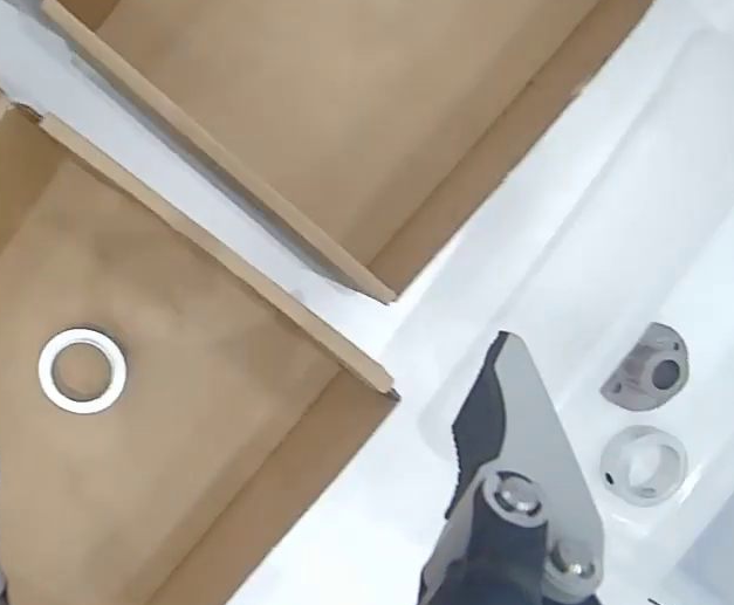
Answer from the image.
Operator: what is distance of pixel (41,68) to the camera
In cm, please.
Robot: 27.2 cm.
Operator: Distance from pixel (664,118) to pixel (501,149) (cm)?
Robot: 12.9 cm.
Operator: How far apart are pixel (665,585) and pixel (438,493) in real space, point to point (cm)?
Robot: 18.3 cm.
